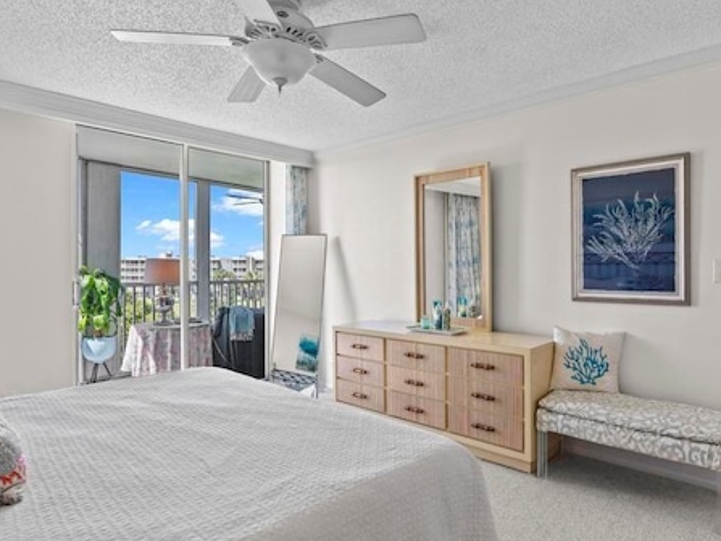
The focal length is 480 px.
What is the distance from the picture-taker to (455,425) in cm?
329

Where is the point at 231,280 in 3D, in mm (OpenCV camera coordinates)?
(-1248, 97, 4832)

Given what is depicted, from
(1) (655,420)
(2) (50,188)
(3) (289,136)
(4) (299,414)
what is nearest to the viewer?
(4) (299,414)

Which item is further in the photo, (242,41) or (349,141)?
(349,141)

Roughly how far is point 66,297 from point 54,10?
2094mm

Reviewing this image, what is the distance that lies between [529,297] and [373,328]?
4.14 ft

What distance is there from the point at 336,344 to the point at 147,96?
7.64 feet

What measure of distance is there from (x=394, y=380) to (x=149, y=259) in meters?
2.29

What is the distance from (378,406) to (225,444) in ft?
7.55

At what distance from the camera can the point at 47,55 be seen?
9.14 ft

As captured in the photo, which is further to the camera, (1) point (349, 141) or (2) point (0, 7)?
(1) point (349, 141)

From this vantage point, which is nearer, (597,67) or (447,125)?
(597,67)

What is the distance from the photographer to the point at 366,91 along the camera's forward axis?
244 cm

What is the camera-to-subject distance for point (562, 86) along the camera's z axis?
123 inches

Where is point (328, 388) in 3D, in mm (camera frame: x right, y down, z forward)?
(-316, 1197, 4942)

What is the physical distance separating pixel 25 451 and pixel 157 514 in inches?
29.2

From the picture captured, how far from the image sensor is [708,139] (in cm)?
261

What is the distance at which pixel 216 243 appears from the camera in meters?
4.68

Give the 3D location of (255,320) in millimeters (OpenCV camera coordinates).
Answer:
(-1059, 514, 5036)

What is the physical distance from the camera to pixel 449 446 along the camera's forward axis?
1658mm

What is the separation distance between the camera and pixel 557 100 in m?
3.21

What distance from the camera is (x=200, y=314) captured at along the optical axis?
4.57m

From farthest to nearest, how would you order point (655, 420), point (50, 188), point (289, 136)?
point (289, 136) > point (50, 188) > point (655, 420)
